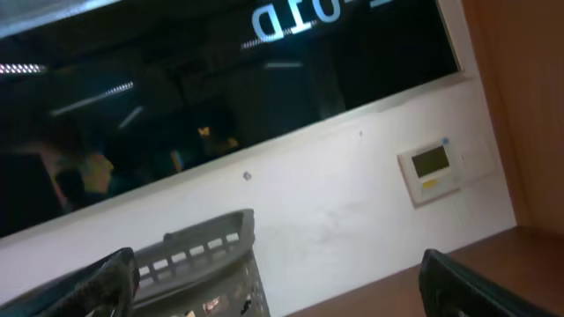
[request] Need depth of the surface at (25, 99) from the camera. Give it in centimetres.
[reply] Around 66.3 centimeters.
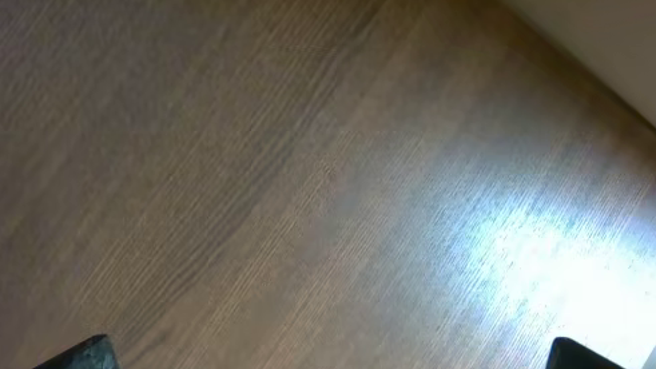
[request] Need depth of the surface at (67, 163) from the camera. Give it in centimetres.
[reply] Around 31.7 centimeters.
